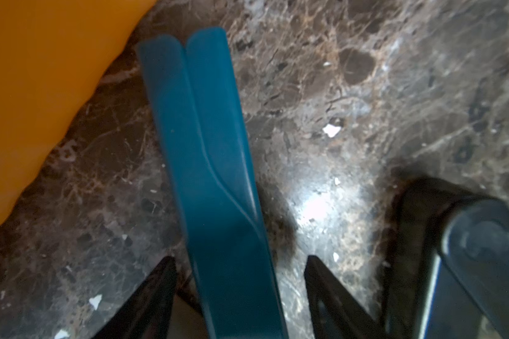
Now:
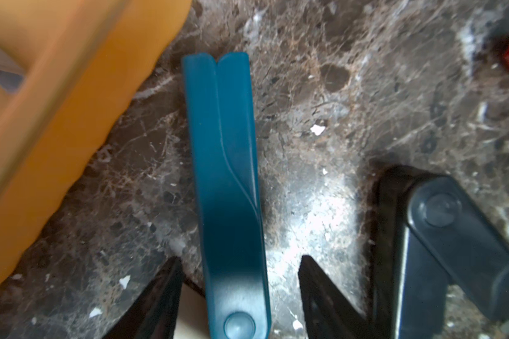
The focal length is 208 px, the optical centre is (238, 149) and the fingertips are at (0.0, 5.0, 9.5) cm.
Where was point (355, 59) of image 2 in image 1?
[383, 44]
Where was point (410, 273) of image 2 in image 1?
[437, 308]
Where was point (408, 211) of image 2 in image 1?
[443, 240]
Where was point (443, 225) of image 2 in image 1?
[486, 259]
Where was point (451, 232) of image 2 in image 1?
[495, 268]
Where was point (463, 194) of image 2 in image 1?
out of view
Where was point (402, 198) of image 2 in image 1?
[436, 222]
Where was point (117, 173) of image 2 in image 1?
[84, 175]
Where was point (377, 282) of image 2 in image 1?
[391, 309]
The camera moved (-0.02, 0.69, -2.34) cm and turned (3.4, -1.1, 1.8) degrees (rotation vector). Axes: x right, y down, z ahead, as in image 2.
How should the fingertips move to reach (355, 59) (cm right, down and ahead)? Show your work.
Same point in image 1: (383, 44)
Lens distortion: small
With the camera's turn undone = (383, 44) rotated by (-3.4, 1.1, -1.8) degrees = (382, 53)
Parallax in x = 382 − 355 = 27 px
Pixels from centre = 382 − 238 = 144 px
Depth = (focal length × move right − pixels from centre × move ahead) / parallax = (208 × (-0.02) − 144 × (-2.34)) / 27 = (-4.16 − (-336.96)) / 27 = 332.8 / 27 = 12.3 cm
Right of the camera ≈ 6.9 cm
Down from the camera ≈ -5.0 cm
Offset = (right, down, depth) − fingertips = (6.9, -5.0, 12.3) − (0.0, 5.0, 9.5) = (6.9, -10.0, 2.8) cm
Between the fingers? no
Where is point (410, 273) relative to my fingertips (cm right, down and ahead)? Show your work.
Same point in image 1: (437, 308)
Lens distortion: small
With the camera's turn undone = (437, 308) rotated by (-3.4, 1.1, -1.8) degrees = (460, 325)
Parallax in y = 325 − 273 = 52 px
Pixels from centre = 325 − 149 = 176 px
Depth = (focal length × move down − pixels from centre × move ahead) / parallax = (208 × 0.69 − 176 × (-2.34)) / 52 = (143.52 − (-411.84)) / 52 = 555.36 / 52 = 10.7 cm
Right of the camera ≈ 8.9 cm
Down from the camera ≈ 6.0 cm
Offset = (right, down, depth) − fingertips = (8.9, 6.0, 10.7) − (0.0, 5.0, 9.5) = (8.9, 1.0, 1.2) cm
Between the fingers? no
